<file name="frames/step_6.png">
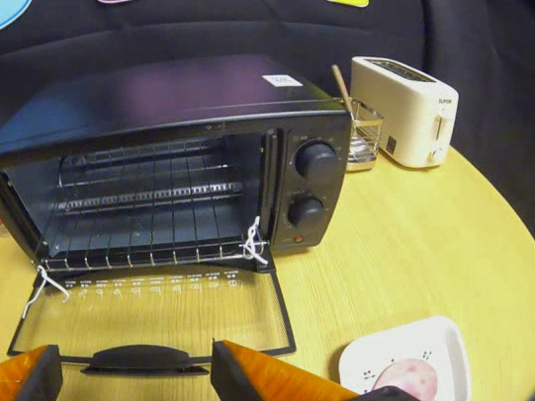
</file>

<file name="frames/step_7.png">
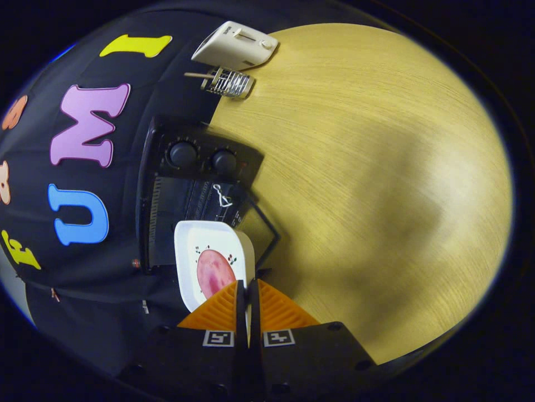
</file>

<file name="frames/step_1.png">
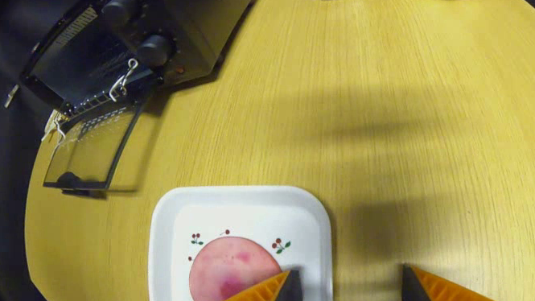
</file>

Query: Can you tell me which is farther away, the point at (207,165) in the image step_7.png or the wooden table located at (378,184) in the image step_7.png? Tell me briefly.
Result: Farther: the point at (207,165) in the image step_7.png
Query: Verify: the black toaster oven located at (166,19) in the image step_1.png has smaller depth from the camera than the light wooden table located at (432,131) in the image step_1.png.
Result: No.
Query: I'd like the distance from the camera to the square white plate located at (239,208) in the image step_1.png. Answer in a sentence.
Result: The square white plate located at (239,208) in the image step_1.png sits about 19.1 centimetres away.
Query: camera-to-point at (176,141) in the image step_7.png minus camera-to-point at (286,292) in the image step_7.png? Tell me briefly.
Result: Around -3.8 centimetres, I think.
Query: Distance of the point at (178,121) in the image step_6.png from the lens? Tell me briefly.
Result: Around 23.2 centimetres.
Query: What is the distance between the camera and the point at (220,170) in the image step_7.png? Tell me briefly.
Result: Somewhere near 25.7 centimetres.
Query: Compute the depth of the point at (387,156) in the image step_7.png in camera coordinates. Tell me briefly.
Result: Estimated at 16.8 centimetres.
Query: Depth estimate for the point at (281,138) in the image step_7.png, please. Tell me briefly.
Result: I'd estimate 28.4 centimetres.
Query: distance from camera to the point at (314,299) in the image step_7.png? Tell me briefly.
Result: Close to 20.8 centimetres.
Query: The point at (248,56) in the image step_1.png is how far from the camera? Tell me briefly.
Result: It's about 28.8 centimetres away.
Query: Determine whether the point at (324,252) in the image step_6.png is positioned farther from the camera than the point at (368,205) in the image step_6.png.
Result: No.
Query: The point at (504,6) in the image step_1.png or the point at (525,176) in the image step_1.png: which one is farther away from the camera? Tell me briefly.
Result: I think the point at (504,6) in the image step_1.png.
